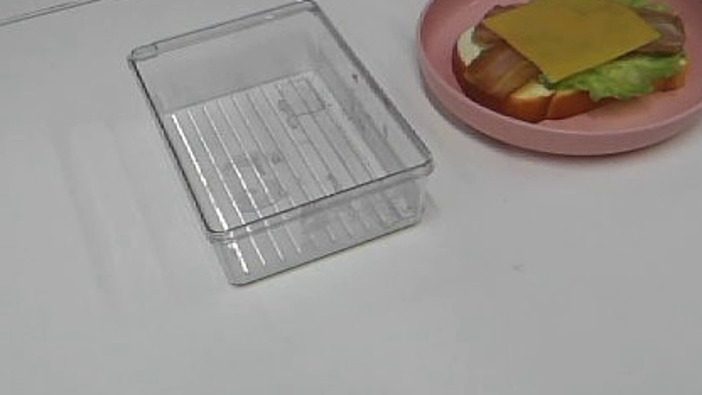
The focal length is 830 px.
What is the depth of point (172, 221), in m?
0.508
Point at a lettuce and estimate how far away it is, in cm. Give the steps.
Pixel: (626, 78)
Opposite edges: (574, 90), (684, 63)
Apparent size = sqrt((684 - 574)**2 + (90 - 63)**2) = 113 px
Actual size ~ 7.6 cm
Distance = focal length * actual size / apparent size = 830 * 7.6 / 113 = 55.8 cm
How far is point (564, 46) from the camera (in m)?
0.545
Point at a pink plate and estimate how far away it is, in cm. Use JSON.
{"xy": [638, 122], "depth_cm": 53.6}
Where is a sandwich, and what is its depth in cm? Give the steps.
Pixel: (556, 54)
Opposite edges: (457, 80), (683, 23)
Apparent size = sqrt((683 - 457)**2 + (80 - 23)**2) = 233 px
Actual size ~ 15.4 cm
Distance = focal length * actual size / apparent size = 830 * 15.4 / 233 = 54.9 cm
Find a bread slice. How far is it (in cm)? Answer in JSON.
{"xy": [534, 103], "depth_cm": 53.3}
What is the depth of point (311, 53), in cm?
58.6
